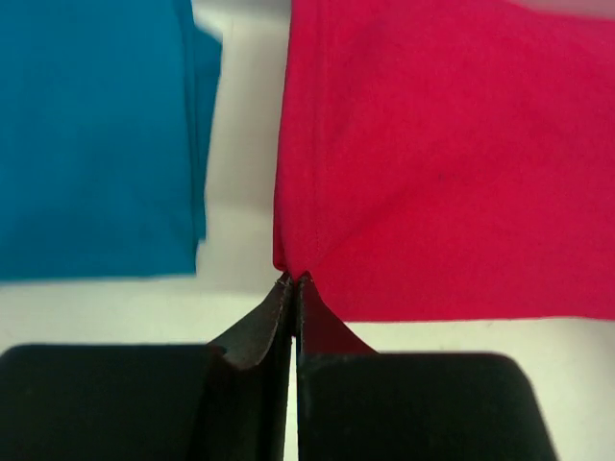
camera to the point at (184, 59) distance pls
0.272 m.
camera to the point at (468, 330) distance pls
0.369 m.
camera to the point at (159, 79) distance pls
0.265 m.
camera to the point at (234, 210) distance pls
0.307 m.
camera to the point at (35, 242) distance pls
0.241 m.
